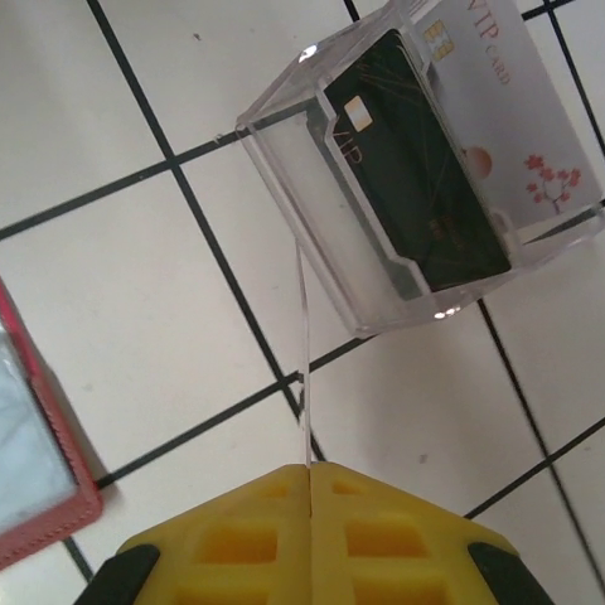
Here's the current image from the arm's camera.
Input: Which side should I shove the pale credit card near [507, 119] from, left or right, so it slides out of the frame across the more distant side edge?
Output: right
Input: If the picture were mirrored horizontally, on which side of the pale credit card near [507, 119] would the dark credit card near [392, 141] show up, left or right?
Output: right
